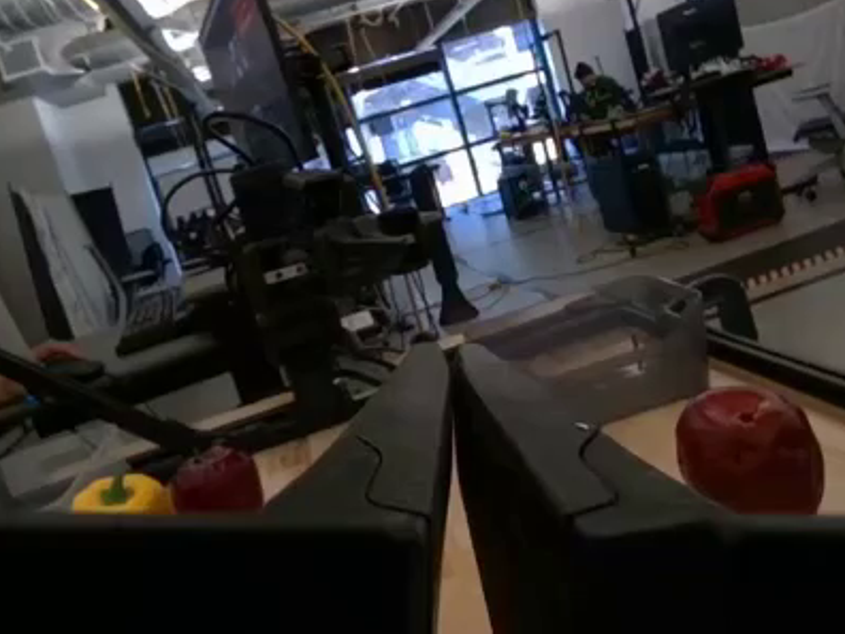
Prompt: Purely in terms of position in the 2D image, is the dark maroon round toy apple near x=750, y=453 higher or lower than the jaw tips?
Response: In the 2D image, the dark maroon round toy apple near x=750, y=453 appears lower than the jaw tips.

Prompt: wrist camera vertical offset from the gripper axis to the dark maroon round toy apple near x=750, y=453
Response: Just 17 cm down.

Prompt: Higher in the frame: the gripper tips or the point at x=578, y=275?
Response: The point at x=578, y=275 is higher in the frame.

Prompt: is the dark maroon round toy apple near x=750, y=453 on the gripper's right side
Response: yes

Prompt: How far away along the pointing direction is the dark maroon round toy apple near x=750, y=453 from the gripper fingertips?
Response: Around 20 cm forward.

